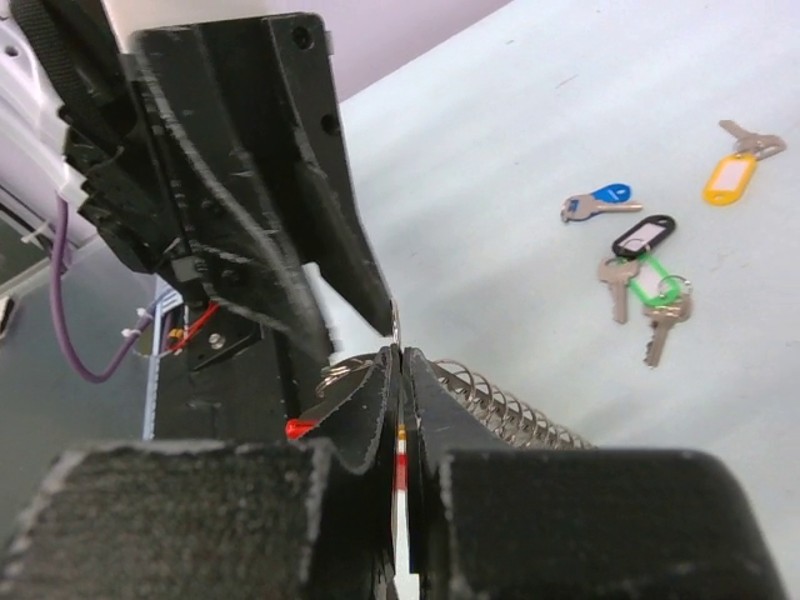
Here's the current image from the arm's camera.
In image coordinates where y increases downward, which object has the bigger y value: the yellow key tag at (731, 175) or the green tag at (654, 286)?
the green tag

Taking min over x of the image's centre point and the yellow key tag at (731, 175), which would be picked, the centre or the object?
the centre

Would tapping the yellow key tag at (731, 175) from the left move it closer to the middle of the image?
no

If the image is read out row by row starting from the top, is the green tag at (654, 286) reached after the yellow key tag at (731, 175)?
yes

